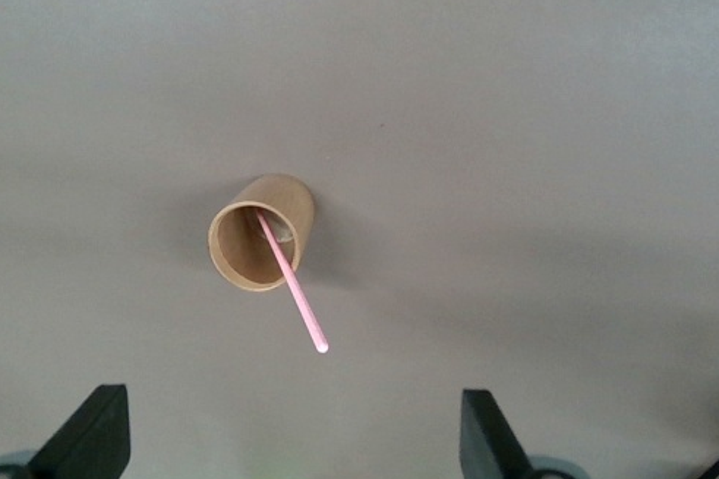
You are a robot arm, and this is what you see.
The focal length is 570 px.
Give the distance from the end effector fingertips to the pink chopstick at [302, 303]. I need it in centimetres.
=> 28.8 centimetres
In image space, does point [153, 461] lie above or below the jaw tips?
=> below
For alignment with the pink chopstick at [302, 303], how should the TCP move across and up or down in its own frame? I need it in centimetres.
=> 1.4 centimetres to the left / 5.9 centimetres down
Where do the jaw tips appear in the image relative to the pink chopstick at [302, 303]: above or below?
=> below
